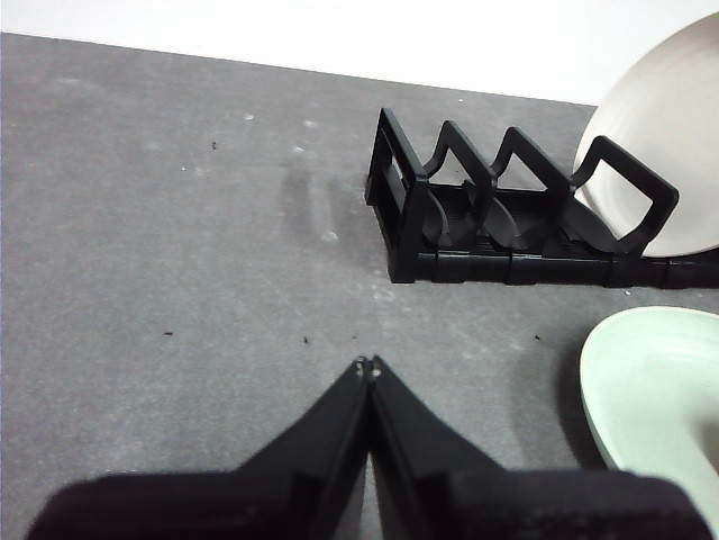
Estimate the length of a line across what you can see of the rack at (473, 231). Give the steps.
Actual size ≈ 22.7 cm
Opposite edges: (365, 194), (677, 202)
Apparent size = √((677 − 365)² + (202 − 194)²) = 312 px
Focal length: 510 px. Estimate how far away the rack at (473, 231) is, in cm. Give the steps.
Depth = focal length × actual size / apparent size = 510 × 22.7 / 312 = 37.1 cm
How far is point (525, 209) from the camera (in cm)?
44.2
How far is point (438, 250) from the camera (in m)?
0.347
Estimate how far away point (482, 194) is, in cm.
33.4
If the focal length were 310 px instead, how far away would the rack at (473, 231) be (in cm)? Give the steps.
Depth = focal length × actual size / apparent size = 310 × 22.7 / 312 = 22.6 cm
